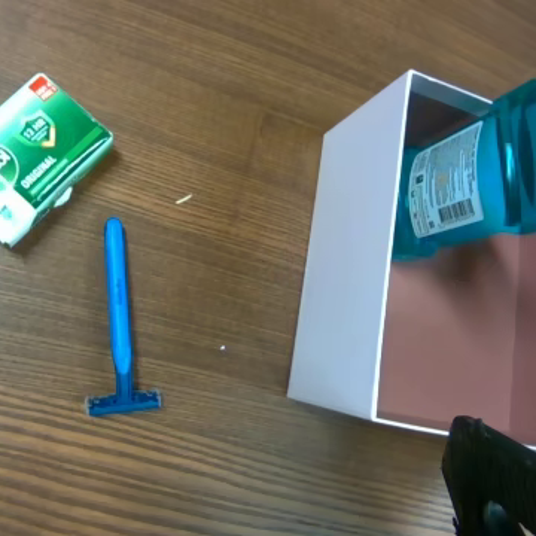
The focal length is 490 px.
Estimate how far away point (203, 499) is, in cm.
29.0
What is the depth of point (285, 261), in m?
0.33
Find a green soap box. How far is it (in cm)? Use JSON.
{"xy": [14, 166], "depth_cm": 25.8}
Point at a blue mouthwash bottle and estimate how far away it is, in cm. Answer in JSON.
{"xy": [493, 180], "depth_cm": 25.6}
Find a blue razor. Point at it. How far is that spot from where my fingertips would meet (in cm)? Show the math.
Where the fingertips would meet: at (209, 439), depth ≈ 9.5 cm
Blue razor: at (130, 401), depth ≈ 27.7 cm
Forward = object depth − fingertip depth = 27.7 − 9.5 = 18.2 cm
Right of the fingertips ≈ -4.7 cm
Down from the fingertips ≈ 4.2 cm
Total distance = √(forward² + right² + down²) = √(18.2² + (-4.7)² + 4.2²) = 19.3 cm
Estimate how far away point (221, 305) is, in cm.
31.1
